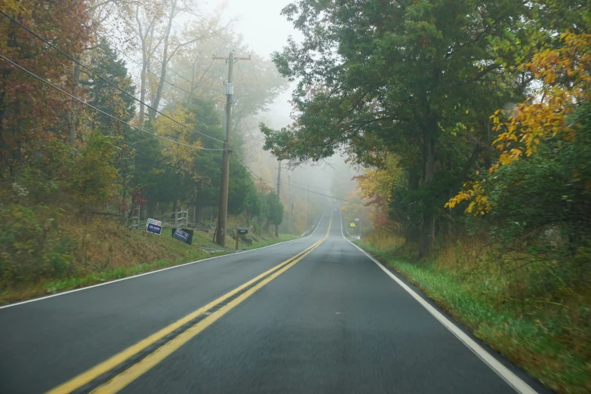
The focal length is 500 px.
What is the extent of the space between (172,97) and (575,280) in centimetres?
4524

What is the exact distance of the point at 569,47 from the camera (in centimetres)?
776

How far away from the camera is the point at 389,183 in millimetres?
27203

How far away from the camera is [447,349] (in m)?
5.34

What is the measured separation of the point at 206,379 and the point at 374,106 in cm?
1706

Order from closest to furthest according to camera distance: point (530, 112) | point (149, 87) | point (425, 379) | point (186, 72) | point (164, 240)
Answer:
1. point (425, 379)
2. point (530, 112)
3. point (164, 240)
4. point (149, 87)
5. point (186, 72)

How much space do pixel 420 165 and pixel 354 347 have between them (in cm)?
1556

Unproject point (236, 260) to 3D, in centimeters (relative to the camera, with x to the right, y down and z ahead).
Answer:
(-213, 228, 1809)

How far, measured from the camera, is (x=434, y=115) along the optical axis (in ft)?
56.6

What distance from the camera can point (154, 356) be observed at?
187 inches

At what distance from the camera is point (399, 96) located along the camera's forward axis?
52.0ft

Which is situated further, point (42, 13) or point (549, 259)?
point (42, 13)

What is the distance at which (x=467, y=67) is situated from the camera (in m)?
14.7

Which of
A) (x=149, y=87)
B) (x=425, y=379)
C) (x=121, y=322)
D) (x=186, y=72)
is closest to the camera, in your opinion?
(x=425, y=379)

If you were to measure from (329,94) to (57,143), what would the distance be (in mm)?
9643

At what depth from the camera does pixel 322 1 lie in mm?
17922

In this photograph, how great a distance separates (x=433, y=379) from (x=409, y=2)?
519 inches

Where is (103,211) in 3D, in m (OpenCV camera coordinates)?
(-7.68, 0.59, 20.00)

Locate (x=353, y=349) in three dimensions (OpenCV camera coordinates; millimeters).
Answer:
(613, 1603, 5266)

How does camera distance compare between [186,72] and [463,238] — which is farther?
[186,72]

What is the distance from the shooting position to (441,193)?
17.0 meters

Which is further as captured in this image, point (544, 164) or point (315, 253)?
point (315, 253)

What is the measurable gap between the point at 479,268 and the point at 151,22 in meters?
32.6
